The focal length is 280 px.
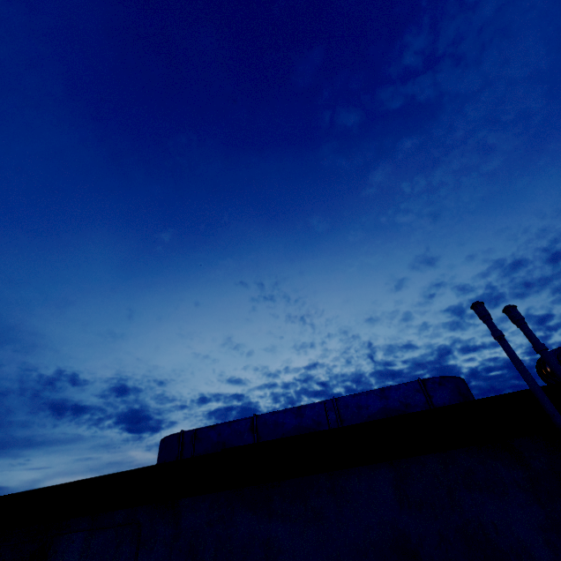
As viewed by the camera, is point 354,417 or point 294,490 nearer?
point 294,490

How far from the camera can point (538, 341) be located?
2100 millimetres

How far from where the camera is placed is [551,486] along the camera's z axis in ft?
5.60

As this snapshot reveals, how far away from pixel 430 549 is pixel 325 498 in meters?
0.66

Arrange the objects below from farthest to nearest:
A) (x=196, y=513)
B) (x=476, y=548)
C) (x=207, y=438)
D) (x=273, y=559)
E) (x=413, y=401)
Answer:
1. (x=207, y=438)
2. (x=413, y=401)
3. (x=196, y=513)
4. (x=273, y=559)
5. (x=476, y=548)

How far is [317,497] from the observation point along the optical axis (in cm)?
200

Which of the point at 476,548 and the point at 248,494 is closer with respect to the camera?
the point at 476,548

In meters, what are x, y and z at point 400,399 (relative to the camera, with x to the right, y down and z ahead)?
(1.34, 1.39, 3.13)

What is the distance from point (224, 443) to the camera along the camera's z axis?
11.1ft

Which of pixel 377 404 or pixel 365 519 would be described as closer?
pixel 365 519

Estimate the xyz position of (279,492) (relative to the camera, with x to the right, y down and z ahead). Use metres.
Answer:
(-0.01, 1.63, 2.09)

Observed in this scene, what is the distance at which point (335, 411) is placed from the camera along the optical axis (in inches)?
127

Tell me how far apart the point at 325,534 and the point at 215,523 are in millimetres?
820

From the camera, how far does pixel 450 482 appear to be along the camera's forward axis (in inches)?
72.8

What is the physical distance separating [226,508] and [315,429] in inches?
52.7

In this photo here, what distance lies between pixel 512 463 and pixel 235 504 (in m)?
1.96

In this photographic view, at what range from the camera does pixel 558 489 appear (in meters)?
1.69

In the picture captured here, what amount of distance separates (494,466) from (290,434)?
1.98m

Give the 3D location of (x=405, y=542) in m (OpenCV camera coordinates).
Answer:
(0.78, 1.68, 1.74)

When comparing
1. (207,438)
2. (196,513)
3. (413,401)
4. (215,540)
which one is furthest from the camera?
(207,438)

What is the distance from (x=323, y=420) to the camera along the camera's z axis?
3.22 meters

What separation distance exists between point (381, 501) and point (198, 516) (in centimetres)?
138

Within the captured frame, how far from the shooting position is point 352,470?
80.4 inches
